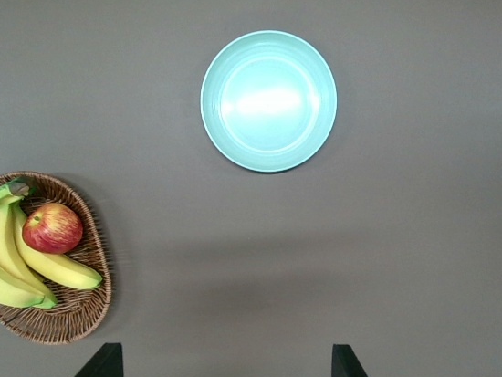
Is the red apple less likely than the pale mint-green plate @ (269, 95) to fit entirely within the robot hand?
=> no
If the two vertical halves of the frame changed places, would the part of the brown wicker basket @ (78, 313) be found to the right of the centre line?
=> yes
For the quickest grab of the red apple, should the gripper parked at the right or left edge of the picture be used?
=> left
